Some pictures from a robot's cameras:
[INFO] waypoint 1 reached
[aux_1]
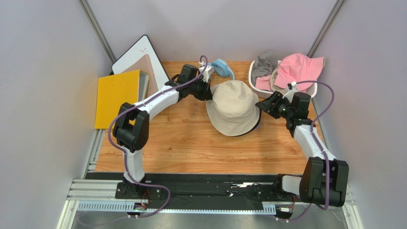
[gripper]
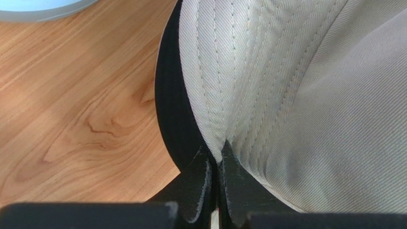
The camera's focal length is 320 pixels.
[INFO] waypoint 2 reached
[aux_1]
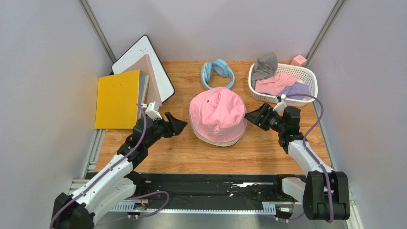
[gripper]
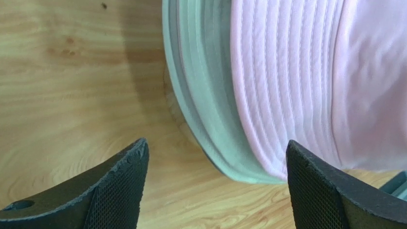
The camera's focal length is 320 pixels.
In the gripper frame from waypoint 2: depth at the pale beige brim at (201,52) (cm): 18.3
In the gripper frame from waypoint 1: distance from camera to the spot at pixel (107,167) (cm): 25.4
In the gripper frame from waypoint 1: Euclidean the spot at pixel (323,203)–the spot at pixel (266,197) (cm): 7.1
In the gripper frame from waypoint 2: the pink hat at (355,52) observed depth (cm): 17.8
